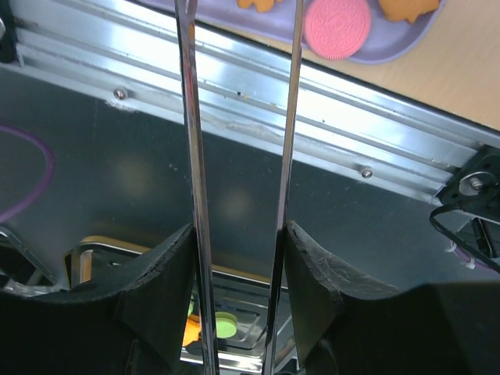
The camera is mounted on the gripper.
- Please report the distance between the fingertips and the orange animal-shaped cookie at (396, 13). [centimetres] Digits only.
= 17.1
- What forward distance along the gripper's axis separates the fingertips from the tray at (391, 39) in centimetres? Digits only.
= 13.8
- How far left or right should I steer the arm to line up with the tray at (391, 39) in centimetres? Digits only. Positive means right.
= 10.5
